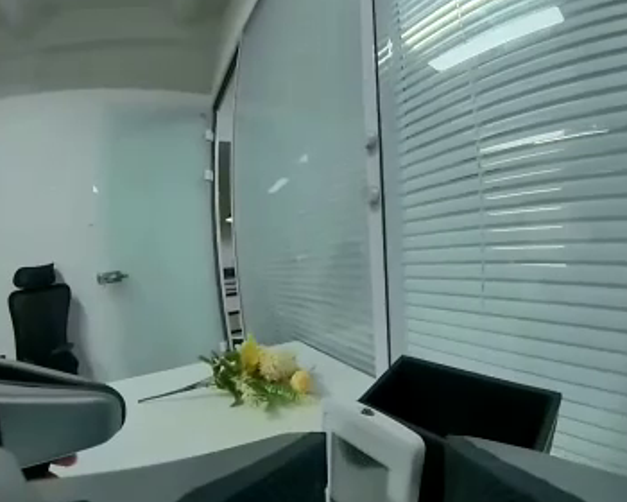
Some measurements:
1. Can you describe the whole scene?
A white table in an office-like room holds a bunch of yellow and cream flowers with green leaves, and an open black container is on the right. Behind them are glass panels, white blinds and a door with a metal handle, with a black office chair on the left. Parts of the gripper show along the bottom of the view.
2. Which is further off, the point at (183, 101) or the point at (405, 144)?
point at (183, 101)
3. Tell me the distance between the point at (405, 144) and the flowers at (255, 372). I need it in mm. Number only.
436
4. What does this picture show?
It shows a bouquet of yellow and cream flowers and an open black box by a white table in an office, seen from a camera on a gripper.
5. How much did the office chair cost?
The photo can't tell us the chair's price.
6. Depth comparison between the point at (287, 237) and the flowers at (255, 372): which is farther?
point at (287, 237)
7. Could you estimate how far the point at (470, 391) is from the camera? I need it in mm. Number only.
149
